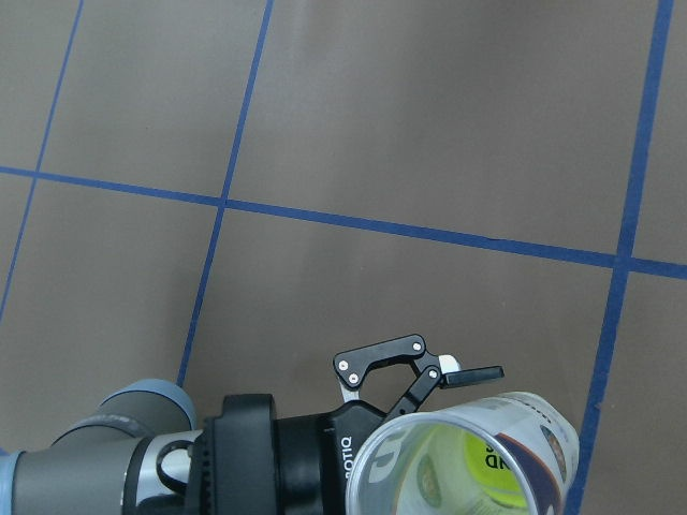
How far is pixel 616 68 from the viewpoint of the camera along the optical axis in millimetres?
378

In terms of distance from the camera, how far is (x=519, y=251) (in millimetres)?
394

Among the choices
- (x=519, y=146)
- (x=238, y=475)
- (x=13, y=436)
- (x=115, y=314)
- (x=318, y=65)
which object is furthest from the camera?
(x=13, y=436)

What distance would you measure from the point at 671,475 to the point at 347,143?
37.3cm

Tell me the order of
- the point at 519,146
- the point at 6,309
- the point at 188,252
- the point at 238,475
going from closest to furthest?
the point at 238,475 → the point at 519,146 → the point at 188,252 → the point at 6,309

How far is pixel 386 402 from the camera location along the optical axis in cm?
42.9

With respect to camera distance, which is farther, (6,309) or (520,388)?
(6,309)

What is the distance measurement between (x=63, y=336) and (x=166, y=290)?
0.670 ft

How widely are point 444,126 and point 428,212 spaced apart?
79 mm

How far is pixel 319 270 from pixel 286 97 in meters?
0.199

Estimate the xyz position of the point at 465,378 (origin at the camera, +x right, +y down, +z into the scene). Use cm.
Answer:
(7.3, 7.4, 29.9)

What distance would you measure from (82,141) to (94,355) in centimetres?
31.4

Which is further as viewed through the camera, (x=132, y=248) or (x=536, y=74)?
(x=132, y=248)

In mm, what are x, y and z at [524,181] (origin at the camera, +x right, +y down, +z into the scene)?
(146, -60, 400)

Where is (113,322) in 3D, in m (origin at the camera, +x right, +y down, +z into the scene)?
(-0.292, 0.085, 0.627)

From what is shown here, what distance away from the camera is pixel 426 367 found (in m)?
0.296

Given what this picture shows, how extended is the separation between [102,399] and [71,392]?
66 millimetres

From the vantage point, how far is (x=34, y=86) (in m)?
0.811

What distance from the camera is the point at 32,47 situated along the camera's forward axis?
0.833 meters

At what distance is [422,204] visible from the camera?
441 mm

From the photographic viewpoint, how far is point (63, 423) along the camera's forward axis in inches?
25.44

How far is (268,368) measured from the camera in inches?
19.59

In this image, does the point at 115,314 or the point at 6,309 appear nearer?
the point at 115,314
